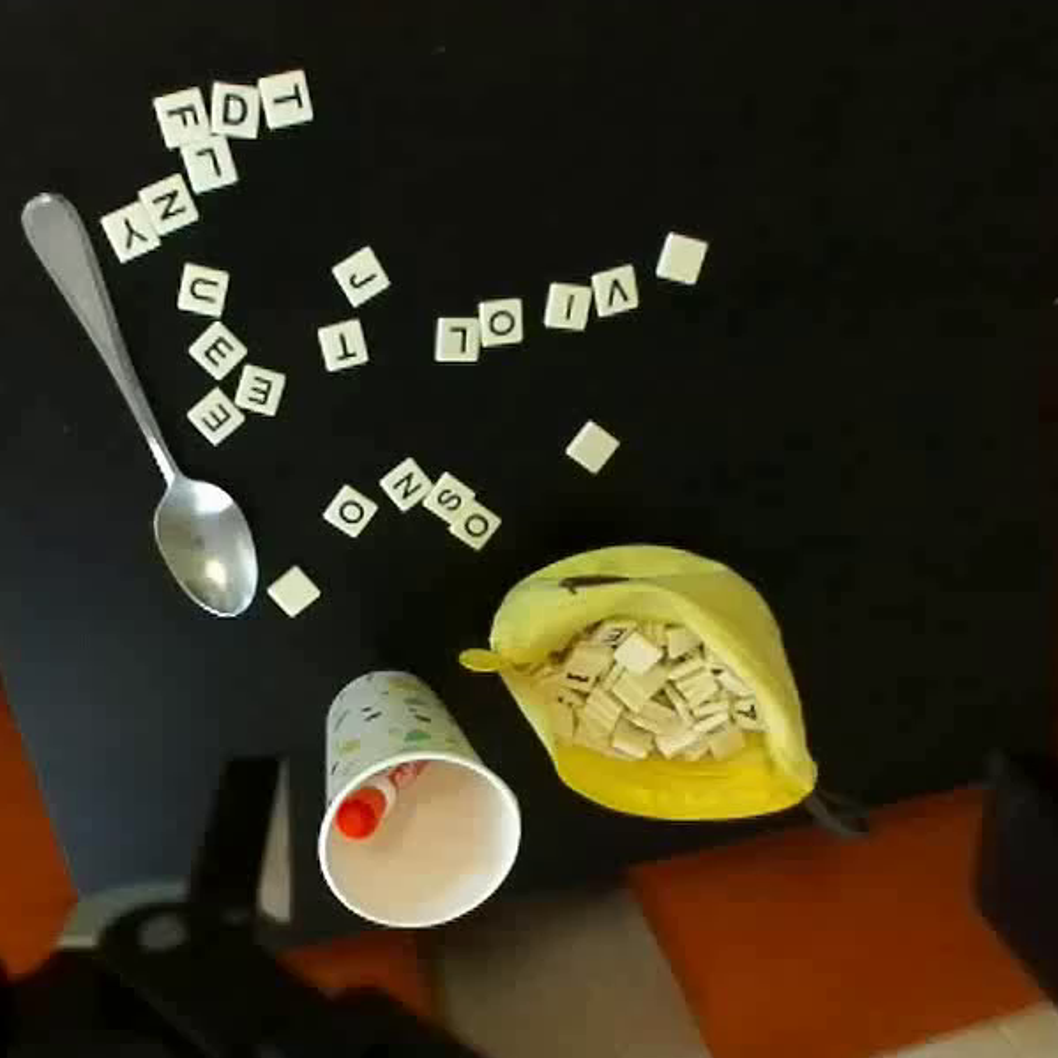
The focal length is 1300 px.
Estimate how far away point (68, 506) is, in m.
0.589
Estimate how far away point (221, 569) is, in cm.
59.7
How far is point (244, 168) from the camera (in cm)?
53.9
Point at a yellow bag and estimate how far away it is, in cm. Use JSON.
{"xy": [682, 792], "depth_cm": 66.4}
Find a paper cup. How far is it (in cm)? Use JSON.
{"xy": [389, 705], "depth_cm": 61.0}
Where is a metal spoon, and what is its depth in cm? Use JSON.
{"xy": [207, 541], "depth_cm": 59.5}
